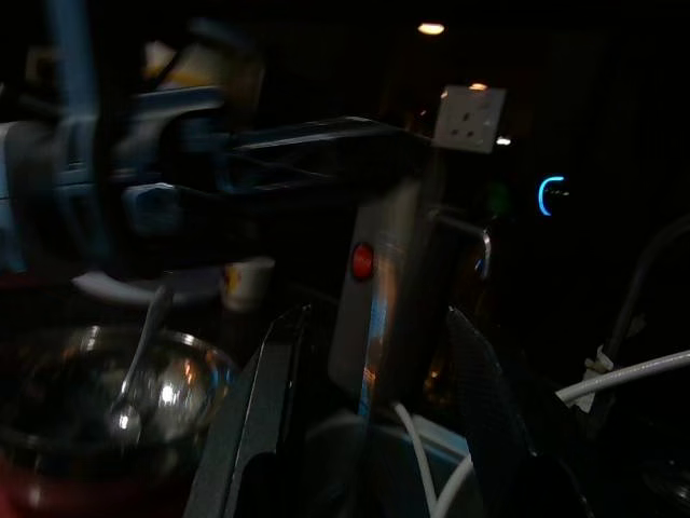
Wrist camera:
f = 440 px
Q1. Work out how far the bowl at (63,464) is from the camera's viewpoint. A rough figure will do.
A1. It's about 24 cm away.

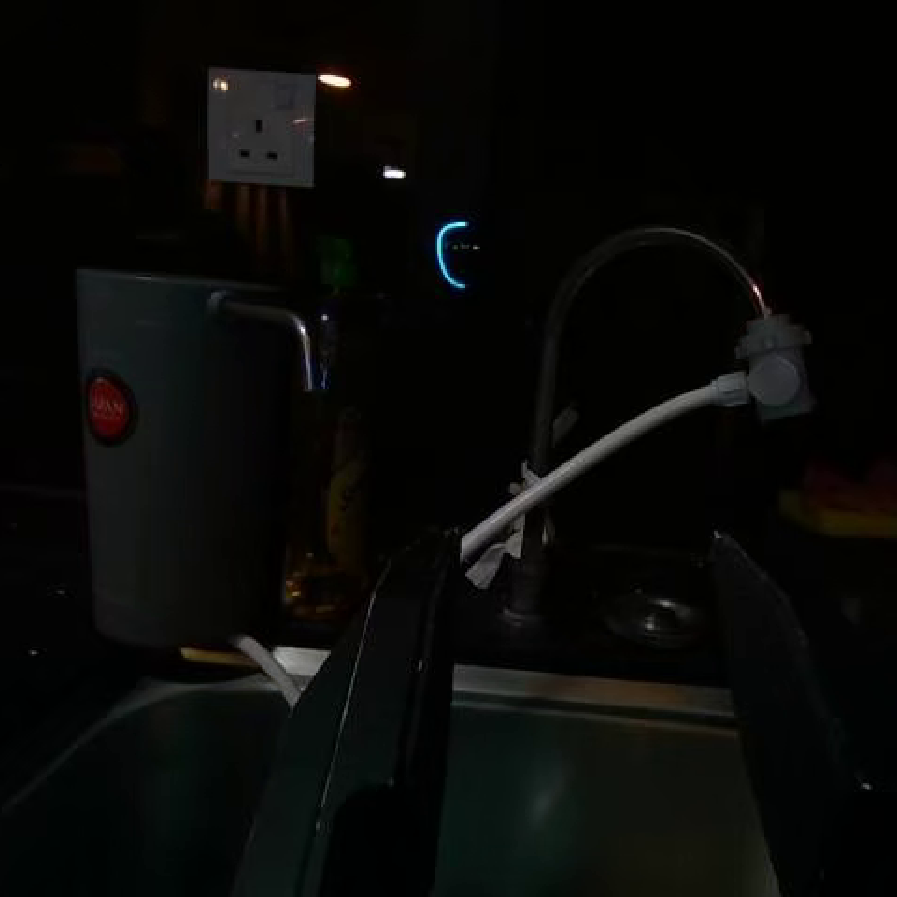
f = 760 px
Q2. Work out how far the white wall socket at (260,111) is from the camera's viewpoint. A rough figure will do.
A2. It's about 57 cm away.

